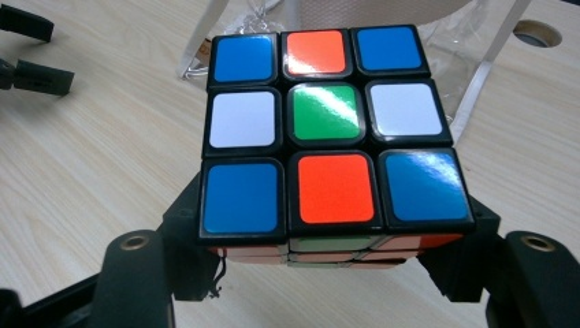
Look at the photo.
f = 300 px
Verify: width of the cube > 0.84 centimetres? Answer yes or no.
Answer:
Yes
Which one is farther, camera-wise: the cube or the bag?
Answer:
The bag
